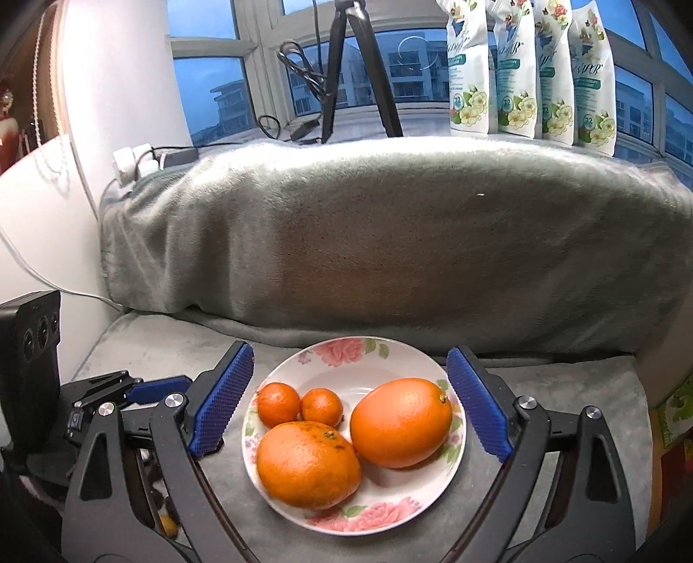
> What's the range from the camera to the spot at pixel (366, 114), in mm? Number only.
799
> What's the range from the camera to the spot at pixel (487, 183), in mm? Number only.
144
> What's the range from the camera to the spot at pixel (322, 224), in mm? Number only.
191
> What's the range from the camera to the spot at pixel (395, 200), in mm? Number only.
169
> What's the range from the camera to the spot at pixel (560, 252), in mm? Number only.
149
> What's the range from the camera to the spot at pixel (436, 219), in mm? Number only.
168
